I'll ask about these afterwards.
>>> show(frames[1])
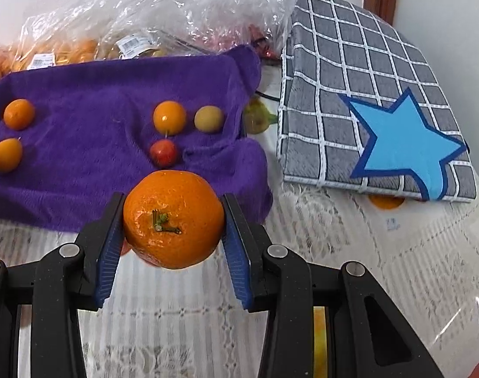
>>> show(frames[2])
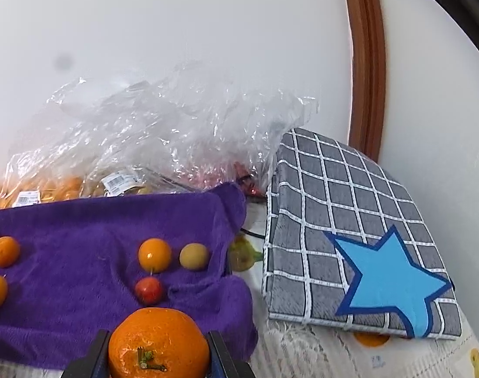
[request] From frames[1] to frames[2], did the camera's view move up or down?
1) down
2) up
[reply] 2)
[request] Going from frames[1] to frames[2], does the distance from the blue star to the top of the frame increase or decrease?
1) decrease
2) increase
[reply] 2)
